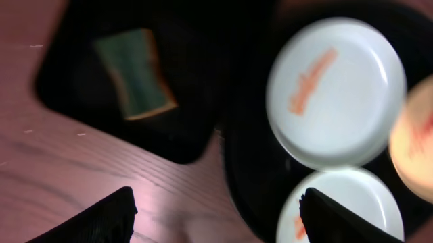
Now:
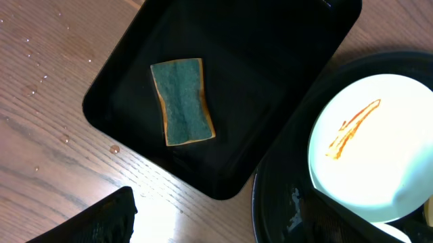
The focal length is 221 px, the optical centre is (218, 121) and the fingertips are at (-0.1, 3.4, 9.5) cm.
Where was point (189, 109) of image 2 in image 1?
[143, 81]
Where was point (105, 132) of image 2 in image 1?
[65, 113]
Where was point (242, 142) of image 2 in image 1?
[204, 108]
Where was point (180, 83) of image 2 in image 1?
[130, 56]
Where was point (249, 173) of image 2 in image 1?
[209, 133]
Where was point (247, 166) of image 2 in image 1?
[207, 127]
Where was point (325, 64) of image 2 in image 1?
[270, 20]
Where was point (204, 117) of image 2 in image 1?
[161, 87]
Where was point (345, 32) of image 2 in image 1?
out of view
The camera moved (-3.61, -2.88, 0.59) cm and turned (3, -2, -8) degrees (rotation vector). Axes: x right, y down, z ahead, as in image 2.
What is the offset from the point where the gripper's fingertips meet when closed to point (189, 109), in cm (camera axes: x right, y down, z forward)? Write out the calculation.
Match in image 1: (143, 81)
Lens distortion: small
Without the rotation = (143, 81) rotated by (-3, 2, 8) degrees = (157, 84)
Disparity in x = 157 - 189 = -32 px
Pixels from centre = 157 - 218 = -61 px
Depth = (focal length * move right - pixels from centre * move ahead) / disparity = (221 * (-3.61) - (-61) * 0.59) / (-32) = (-797.81 - (-35.99)) / (-32) = -761.82 / (-32) = 23.8 cm
Right of the camera = (x - centre x) * depth / focal length = (189 - 218) * 23.8 / 221 = -3.1 cm
Down from the camera = (y - centre y) * depth / focal length = (109 - 121) * 23.8 / 221 = -1.3 cm
Offset = (right, down, depth) - fingertips = (-3.1, -1.3, 23.8) - (-0.1, 3.4, 9.5) = (-3.0, -4.7, 14.3) cm
Is that point where the fingertips would close? no
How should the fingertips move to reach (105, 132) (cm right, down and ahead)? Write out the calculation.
Match in image 1: (65, 113)
Lens distortion: small
Without the rotation = (65, 113) rotated by (-3, 2, 8) degrees = (78, 104)
Disparity in y = 104 - 132 = -28 px
Pixels from centre = 104 - 121 = -17 px
Depth = (focal length * move down - pixels from centre * move ahead) / disparity = (221 * (-2.88) - (-17) * 0.59) / (-28) = (-636.48 - (-10.03)) / (-28) = -626.45 / (-28) = 22.4 cm
Right of the camera = (x - centre x) * depth / focal length = (105 - 218) * 22.4 / 221 = -11.5 cm
Down from the camera = (y - centre y) * depth / focal length = (132 - 121) * 22.4 / 221 = 1.1 cm
Offset = (right, down, depth) - fingertips = (-11.5, 1.1, 22.4) - (-0.1, 3.4, 9.5) = (-11.4, -2.3, 12.9) cm
Is that point where the fingertips would close? no
